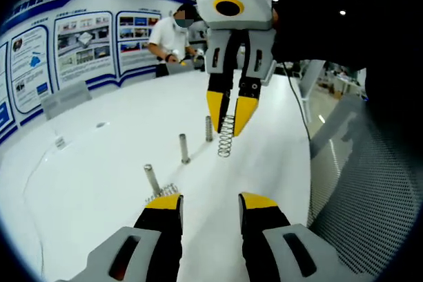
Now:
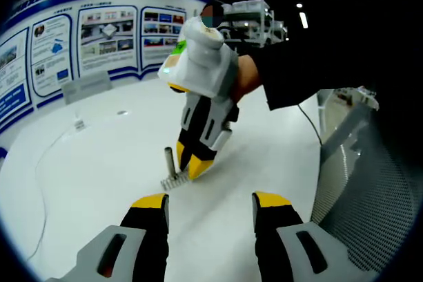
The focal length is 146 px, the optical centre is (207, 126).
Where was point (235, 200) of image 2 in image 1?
[226, 211]
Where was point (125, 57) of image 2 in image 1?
[103, 65]
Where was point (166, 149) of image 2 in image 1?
[146, 167]
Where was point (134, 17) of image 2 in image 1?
[109, 23]
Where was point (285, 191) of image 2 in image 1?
[278, 194]
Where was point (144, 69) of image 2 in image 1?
[122, 75]
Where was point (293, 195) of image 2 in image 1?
[287, 198]
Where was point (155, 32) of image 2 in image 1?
[131, 36]
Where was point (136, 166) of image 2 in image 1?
[120, 184]
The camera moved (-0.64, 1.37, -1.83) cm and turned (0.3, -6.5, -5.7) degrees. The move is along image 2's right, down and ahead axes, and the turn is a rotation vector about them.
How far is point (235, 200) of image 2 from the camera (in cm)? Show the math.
Match in image 1: (226, 211)
Lens distortion: too large to triangulate
Depth ≈ 18.9 cm
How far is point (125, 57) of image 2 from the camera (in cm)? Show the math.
Match in image 1: (103, 65)
Lens distortion: too large to triangulate
Depth ≈ 178.1 cm
